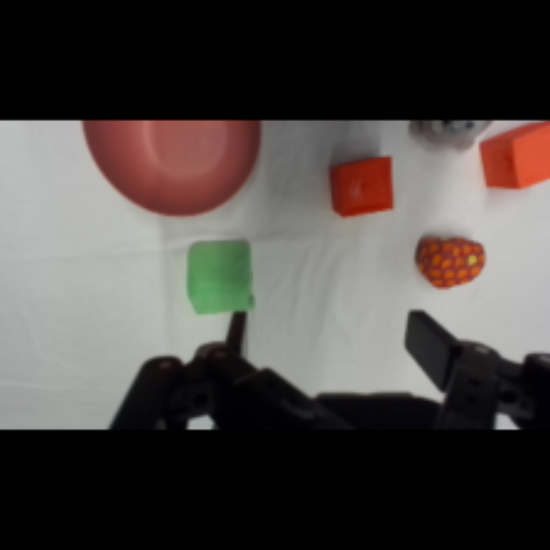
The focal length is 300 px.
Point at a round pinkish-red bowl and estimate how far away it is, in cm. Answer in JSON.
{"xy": [173, 163], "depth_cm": 35.5}
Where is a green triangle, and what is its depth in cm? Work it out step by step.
Location: (219, 276)
Edges: (220, 241), (220, 313)
Size in the image = 313 - 241 = 72 px
Real size ≈ 9.2 cm
Depth = focal length · real size / size in the image = 300 · 9.2 / 72 = 38.3 cm
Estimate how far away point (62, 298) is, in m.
0.411
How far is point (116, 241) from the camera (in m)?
0.386
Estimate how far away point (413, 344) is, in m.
0.141
